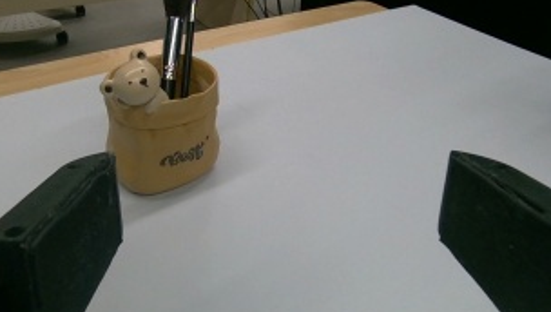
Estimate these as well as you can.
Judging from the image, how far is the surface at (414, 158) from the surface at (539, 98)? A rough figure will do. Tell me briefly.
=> They're about 9 in apart.
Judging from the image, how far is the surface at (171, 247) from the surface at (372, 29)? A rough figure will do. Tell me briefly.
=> They're about 18 in apart.
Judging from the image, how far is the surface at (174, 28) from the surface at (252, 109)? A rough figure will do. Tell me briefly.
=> They're about 5 in apart.
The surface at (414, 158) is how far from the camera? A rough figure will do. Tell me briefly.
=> Maybe 14 in.
